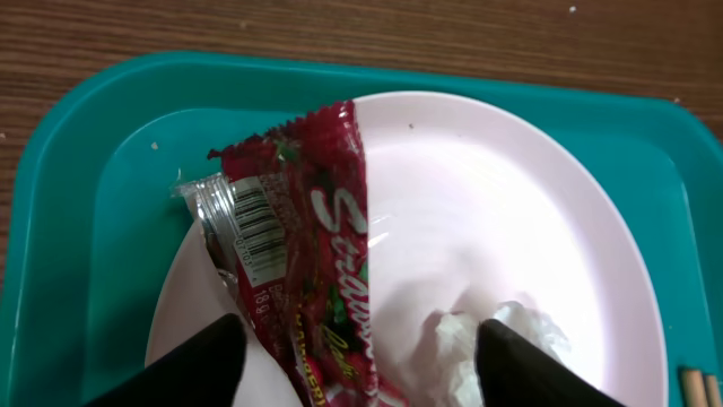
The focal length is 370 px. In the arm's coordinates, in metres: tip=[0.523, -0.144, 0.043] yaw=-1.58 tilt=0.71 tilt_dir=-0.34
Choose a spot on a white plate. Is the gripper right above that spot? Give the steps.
White plate: pixel (498, 227)
Spot straight below the gripper: (359, 334)
Error right in the image ≈ 0.073 m
Error up in the image ≈ 0.037 m
Image right, in the arm's axes = (cos(yaw), sin(yaw)) = (cos(-1.58), sin(-1.58)) = (-0.009, -1.000)
Image up, in the arm's axes = (-sin(yaw), cos(yaw)) = (1.000, -0.009)
Move = error right * image right + error up * image up = 0.073 * (-0.009, -1.000) + 0.037 * (1.000, -0.009) = (0.036, -0.073) m
New position = tip + move = (0.523, -0.144) + (0.036, -0.073) = (0.559, -0.217) m
Distance to move = sqrt(0.036^2 + (-0.073)^2) = 0.081 m
Lined up (within 0.02 m)? 0.081 >= 0.02, so no
